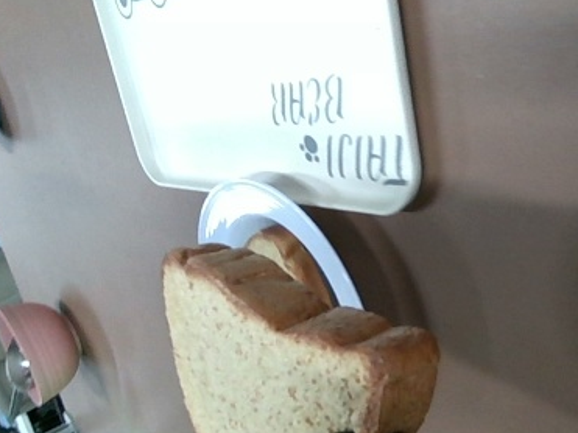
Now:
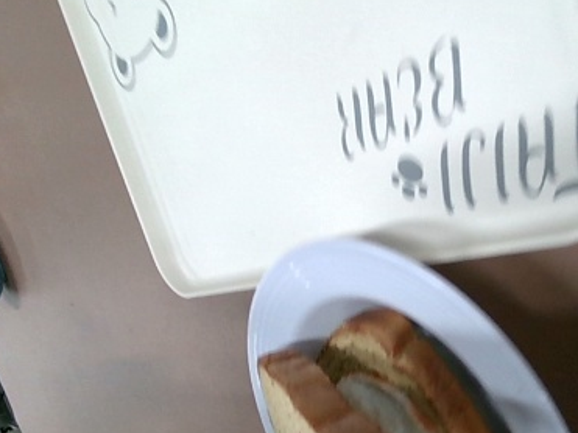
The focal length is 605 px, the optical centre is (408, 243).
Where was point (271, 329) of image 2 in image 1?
[214, 224]
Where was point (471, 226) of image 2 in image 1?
[339, 188]
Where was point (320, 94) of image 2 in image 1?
[260, 78]
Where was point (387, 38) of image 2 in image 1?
[303, 59]
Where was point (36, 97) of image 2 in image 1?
out of view
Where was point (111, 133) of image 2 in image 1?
[109, 47]
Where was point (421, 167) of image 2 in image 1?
[316, 144]
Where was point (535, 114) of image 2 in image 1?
[377, 136]
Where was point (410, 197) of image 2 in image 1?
[309, 159]
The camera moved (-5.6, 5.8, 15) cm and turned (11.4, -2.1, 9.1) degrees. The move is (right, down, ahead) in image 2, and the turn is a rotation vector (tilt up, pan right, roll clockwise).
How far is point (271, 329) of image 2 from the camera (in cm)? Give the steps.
In image 1: (214, 224)
Lens distortion: small
Corrected for the turn = (214, 224) rotated by (-11.4, 2.1, -9.1) degrees = (244, 374)
Shift in y = 374 - 329 = 45 px
Pixels from centre = 374 - 243 = 131 px
Depth = (focal length × move down - pixels from centre × move ahead) / shift = (605 × 5.8 - 131 × 15) / 45 = (3509 - 1965) / 45 = 1544 / 45 = 34.3 cm
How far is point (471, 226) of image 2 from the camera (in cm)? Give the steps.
In image 1: (339, 188)
Lens distortion: small
Corrected for the turn = (339, 188) rotated by (-11.4, 2.1, -9.1) degrees = (363, 318)
Shift in x = 363 - 471 = -108 px
Pixels from centre = 363 - 408 = -45 px
Depth = (focal length × move right - pixels from centre × move ahead) / shift = (605 × (-5.6) - (-45) × 15) / (-108) = (-3388 - (-675)) / (-108) = -2713 / (-108) = 25.1 cm
